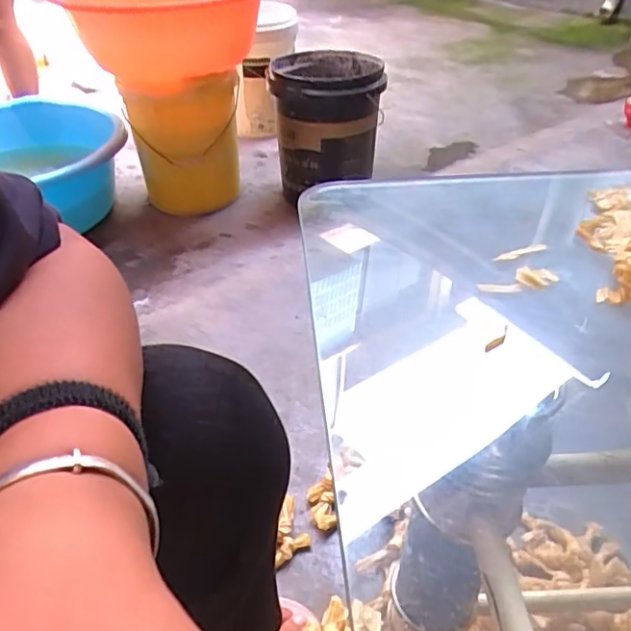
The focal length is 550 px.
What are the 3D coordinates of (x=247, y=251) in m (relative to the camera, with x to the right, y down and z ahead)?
(-0.161, -0.152, 1.317)

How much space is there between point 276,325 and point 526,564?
56.0cm

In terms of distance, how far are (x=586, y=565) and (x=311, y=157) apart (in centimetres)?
105.8

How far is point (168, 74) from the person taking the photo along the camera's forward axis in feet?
3.650

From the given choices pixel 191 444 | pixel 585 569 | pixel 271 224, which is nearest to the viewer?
pixel 191 444

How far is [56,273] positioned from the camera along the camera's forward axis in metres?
0.270

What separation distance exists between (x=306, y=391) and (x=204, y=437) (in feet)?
2.060

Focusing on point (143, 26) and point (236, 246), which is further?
point (236, 246)

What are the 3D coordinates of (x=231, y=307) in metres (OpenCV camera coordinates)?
(-0.167, -0.016, 1.103)

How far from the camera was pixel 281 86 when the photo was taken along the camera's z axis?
1240mm

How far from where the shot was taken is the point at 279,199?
4.951 ft

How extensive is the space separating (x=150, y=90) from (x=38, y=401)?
43.74 inches

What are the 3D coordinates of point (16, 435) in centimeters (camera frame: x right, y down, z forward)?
(-10.2, 4.1, 18.9)

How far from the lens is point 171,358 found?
1.108 ft

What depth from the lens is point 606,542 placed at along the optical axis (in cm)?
72.9

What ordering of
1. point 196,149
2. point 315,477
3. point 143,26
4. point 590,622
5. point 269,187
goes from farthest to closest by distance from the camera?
point 269,187, point 196,149, point 143,26, point 315,477, point 590,622

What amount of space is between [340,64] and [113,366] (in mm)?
1315

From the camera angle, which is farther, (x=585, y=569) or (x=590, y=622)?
(x=585, y=569)

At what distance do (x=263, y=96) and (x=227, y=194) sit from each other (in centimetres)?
39.7

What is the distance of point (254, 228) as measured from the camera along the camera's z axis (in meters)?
1.440

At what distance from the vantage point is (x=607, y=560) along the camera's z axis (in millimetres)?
670

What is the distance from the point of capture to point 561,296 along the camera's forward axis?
1.274 ft

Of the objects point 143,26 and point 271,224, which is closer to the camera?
point 143,26
